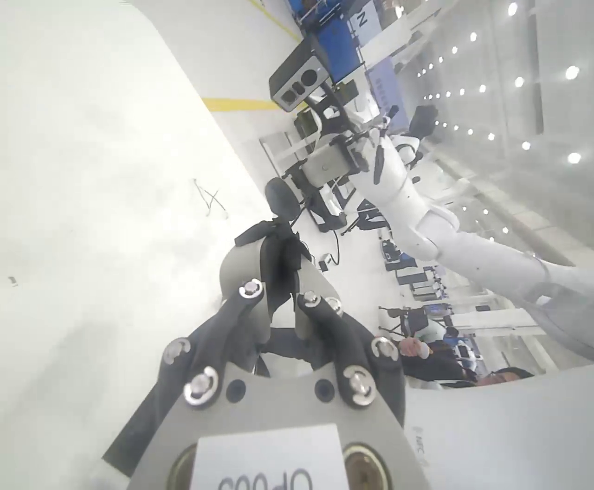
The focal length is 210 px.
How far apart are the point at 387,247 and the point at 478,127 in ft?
13.063

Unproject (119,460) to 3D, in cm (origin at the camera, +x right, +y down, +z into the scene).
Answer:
(-20.5, 26.6, 25.4)

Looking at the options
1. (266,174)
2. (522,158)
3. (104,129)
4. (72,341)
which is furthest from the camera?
(522,158)

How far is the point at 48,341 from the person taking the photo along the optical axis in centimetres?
23.6

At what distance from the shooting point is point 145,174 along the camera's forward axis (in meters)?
0.378

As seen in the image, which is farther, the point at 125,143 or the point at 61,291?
the point at 125,143

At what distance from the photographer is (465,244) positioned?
1.349 ft

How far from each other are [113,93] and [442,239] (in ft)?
2.222

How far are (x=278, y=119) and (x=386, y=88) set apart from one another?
4146mm

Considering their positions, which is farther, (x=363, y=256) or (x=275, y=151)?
(x=363, y=256)

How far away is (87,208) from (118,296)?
13.3 cm

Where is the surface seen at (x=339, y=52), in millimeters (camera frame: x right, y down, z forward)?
(1111, -3938, 4273)

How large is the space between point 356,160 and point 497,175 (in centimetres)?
717.3

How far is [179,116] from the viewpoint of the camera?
0.477 meters

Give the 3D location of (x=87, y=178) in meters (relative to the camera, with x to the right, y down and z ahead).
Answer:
(-0.292, -0.096, 0.304)

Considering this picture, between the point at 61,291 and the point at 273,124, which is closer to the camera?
the point at 61,291

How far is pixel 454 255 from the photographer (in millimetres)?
419

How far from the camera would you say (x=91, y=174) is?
1.018ft

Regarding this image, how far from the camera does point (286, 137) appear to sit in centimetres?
253.3

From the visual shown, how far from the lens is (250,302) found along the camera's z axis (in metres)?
0.088

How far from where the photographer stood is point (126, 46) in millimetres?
415

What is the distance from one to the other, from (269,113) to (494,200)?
5.768 m

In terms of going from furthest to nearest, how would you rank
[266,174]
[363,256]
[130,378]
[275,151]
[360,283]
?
1. [363,256]
2. [360,283]
3. [275,151]
4. [266,174]
5. [130,378]
